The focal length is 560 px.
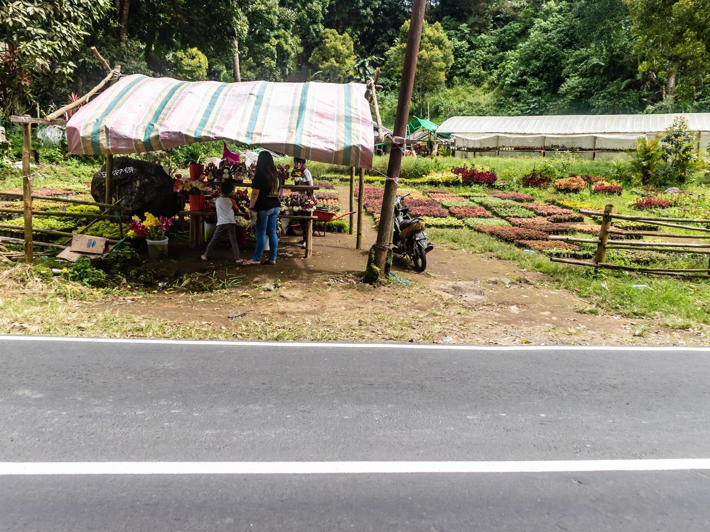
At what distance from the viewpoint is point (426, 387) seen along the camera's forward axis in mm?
5026

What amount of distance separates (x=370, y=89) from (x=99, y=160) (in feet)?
59.6

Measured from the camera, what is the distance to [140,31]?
92.4 feet

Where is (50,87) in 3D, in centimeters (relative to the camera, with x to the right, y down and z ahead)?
(-1318, -775, 2502)

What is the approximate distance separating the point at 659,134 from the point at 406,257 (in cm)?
1675

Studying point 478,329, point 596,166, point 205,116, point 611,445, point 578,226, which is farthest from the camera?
point 596,166

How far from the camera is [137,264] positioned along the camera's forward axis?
9544 mm

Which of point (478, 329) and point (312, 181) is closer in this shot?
point (478, 329)

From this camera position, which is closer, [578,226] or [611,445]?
[611,445]

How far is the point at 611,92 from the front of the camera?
39131mm

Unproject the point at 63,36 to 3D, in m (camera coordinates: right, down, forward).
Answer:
(-9.42, -7.45, 18.63)

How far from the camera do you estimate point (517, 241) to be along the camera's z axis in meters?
12.7

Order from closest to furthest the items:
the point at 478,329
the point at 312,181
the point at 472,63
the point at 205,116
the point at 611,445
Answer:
the point at 611,445
the point at 478,329
the point at 205,116
the point at 312,181
the point at 472,63

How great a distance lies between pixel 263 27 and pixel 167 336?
100ft

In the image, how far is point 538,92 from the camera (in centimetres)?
4560

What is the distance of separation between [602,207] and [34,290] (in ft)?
52.1

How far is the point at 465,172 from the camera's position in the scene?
23802mm

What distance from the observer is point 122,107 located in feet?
29.5

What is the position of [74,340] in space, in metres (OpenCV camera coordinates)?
(-2.96, 0.78, 6.07)

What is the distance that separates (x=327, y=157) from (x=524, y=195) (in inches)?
533

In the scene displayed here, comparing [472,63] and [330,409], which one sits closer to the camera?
[330,409]

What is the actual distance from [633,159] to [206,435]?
24138 millimetres

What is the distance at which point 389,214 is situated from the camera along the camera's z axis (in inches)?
361
